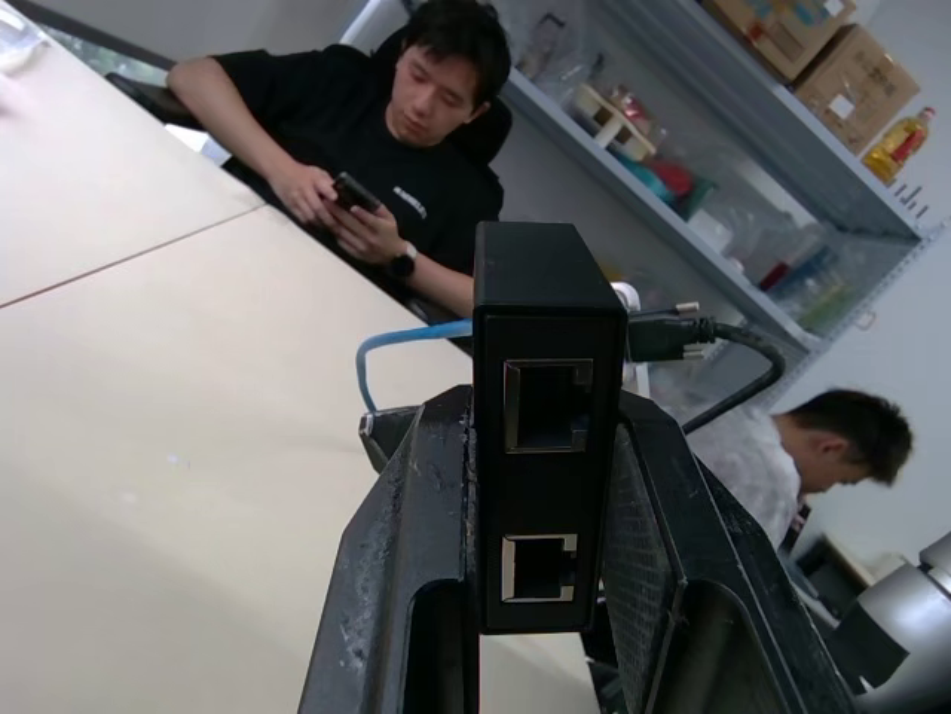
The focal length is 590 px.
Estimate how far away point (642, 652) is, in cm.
6.7
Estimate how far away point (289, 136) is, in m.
0.998
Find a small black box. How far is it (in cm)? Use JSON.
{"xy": [550, 320], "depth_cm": 7.7}
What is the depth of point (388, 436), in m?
0.152
